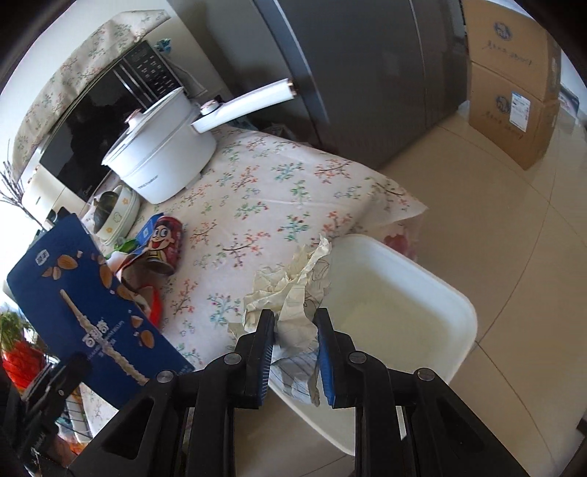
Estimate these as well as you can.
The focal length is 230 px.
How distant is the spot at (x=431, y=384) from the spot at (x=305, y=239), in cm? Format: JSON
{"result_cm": 20.4}
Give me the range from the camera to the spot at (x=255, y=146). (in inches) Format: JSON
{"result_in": 15.4}
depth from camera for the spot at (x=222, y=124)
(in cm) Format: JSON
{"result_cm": 51.4}
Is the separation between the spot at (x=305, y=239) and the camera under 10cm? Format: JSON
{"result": false}
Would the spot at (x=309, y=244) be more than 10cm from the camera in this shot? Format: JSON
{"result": true}
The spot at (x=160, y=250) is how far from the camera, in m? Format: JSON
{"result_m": 0.284}
